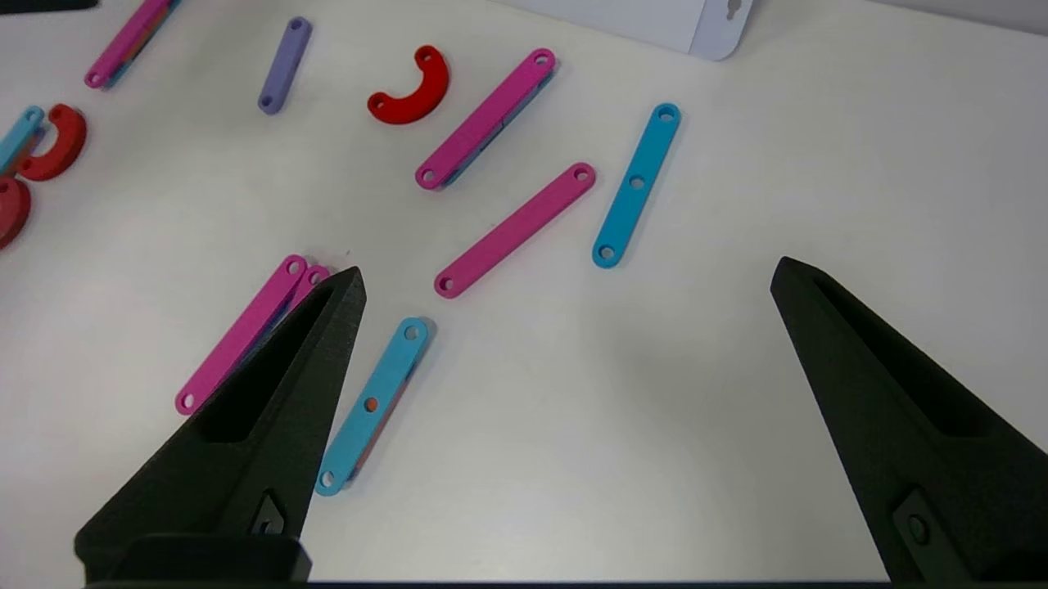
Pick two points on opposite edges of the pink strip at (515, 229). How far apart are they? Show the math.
Real size ≈ 12.8 cm
Opposite edges: (437, 293), (592, 168)
Size in pixels = √((592 − 437)² + (293 − 168)²) = 199 px
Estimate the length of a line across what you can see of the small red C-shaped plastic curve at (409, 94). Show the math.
Real size ≈ 6.3 cm
Opposite edges: (383, 121), (444, 61)
Size in pixels = √((444 − 383)² + (121 − 61)²) = 86 px
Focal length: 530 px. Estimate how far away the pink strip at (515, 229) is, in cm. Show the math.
Distance = focal length × real size ÷ size in pixels = 530 × 12.8 ÷ 199 = 34.1 cm
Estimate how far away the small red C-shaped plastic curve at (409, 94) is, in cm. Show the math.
Distance = focal length × real size ÷ size in pixels = 530 × 6.3 ÷ 86 = 38.8 cm
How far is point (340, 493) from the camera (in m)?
0.326
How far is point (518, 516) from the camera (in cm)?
30.1
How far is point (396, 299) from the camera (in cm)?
35.4
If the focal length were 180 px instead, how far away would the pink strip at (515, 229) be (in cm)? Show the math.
Distance = focal length × real size ÷ size in pixels = 180 × 12.8 ÷ 199 = 11.6 cm
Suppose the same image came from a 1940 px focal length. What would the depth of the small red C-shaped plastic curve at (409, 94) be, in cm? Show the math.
Distance = focal length × real size ÷ size in pixels = 1940 × 6.3 ÷ 86 = 142.1 cm
